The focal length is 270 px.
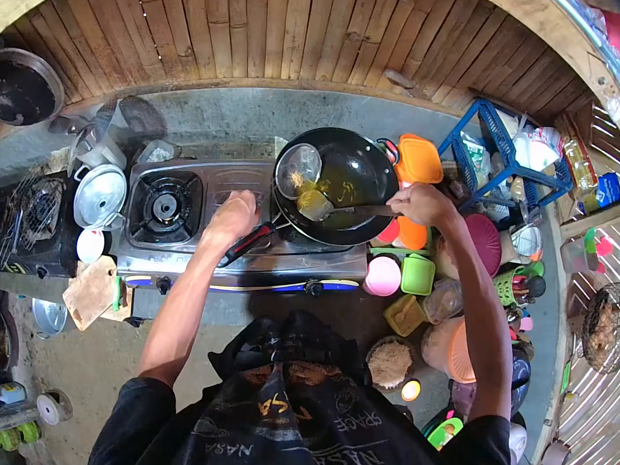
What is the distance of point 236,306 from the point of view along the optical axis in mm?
741

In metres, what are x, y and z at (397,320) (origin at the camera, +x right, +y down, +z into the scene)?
(0.273, 0.265, 0.767)

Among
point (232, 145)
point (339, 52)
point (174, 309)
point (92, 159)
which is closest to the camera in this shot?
point (174, 309)

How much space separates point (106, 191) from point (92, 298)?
0.348m

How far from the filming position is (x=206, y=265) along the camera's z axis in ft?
1.215

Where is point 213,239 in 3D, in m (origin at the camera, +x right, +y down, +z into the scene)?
(-0.142, 0.010, 0.381)

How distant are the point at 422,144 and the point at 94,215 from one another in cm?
105.0

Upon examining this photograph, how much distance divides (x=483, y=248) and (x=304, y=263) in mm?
575

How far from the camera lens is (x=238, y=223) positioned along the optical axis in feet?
1.331

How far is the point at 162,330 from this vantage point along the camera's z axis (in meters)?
0.325

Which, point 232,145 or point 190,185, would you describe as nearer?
point 190,185

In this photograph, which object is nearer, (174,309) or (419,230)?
(174,309)

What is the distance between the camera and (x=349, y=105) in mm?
723

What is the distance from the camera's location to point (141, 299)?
2.265 feet

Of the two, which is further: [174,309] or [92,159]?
[92,159]

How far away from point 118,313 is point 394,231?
0.888 meters

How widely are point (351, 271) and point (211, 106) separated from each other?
0.613 meters

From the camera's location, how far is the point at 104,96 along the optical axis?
0.530 meters

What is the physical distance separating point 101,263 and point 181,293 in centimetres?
55.7

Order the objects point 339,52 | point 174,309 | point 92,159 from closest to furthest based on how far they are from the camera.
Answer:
point 174,309 < point 339,52 < point 92,159

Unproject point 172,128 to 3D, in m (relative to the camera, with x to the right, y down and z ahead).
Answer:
(-0.436, -0.346, 0.748)

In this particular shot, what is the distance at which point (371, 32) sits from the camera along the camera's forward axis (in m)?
0.473

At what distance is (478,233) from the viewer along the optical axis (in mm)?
736
